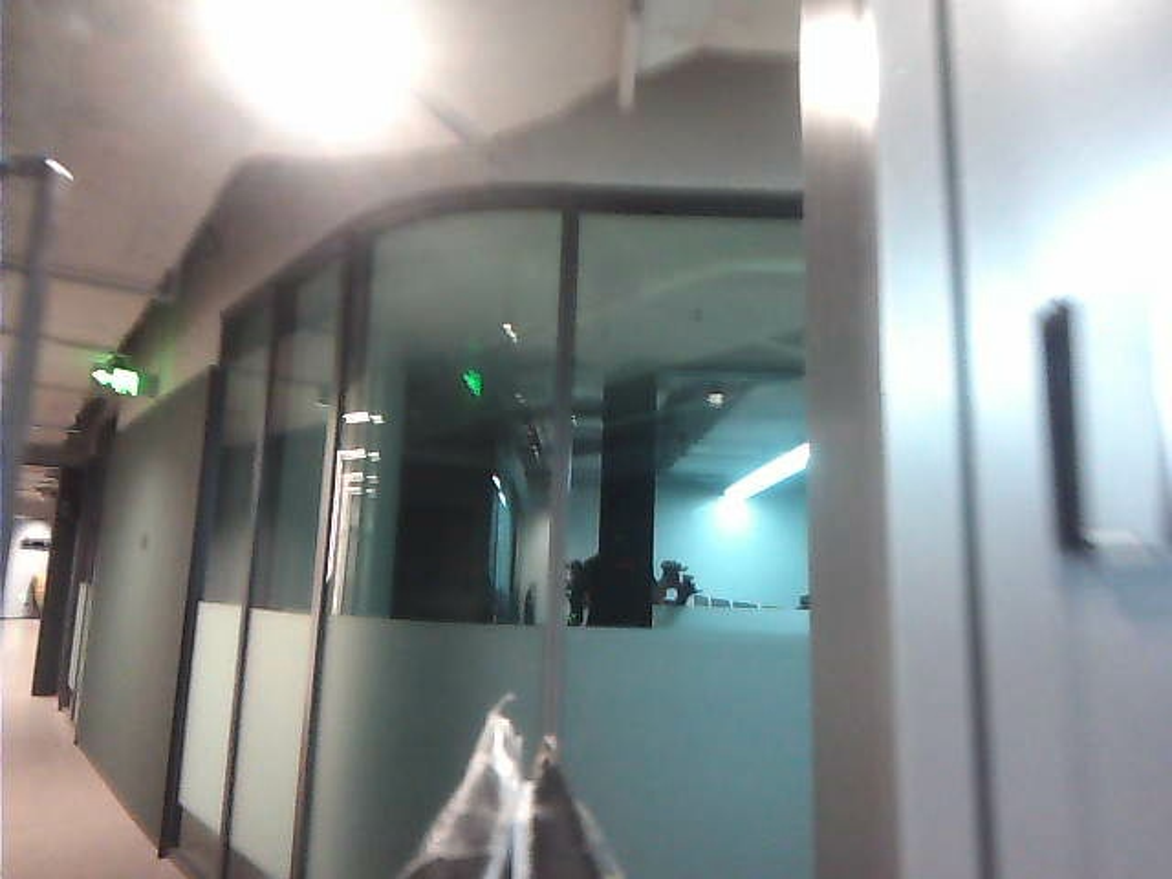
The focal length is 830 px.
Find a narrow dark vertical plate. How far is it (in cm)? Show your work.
Pixel: (1063, 429)
Edge pixels: (1054, 303), (1074, 553)
Size in the image = √((1074 - 1054)² + (553 - 303)²) = 251 px
True size ≈ 8.4 cm
Depth = focal length · true size / size in the image = 830 · 8.4 / 251 = 27.8 cm
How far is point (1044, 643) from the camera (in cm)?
26.4
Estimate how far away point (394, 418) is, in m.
2.776
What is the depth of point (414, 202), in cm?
254.6
